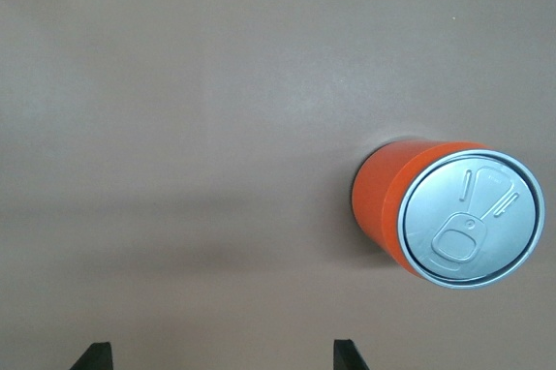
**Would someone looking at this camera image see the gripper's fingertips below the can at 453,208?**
yes

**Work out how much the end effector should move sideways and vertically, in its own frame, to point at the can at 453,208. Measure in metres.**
right 0.248; up 0.030

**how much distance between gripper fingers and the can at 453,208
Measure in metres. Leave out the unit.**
0.365

